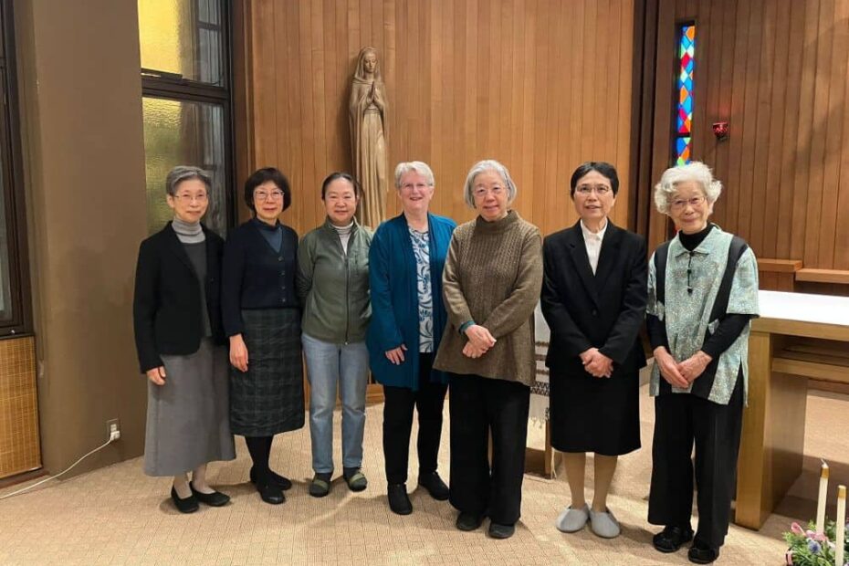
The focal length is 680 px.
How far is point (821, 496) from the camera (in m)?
1.872
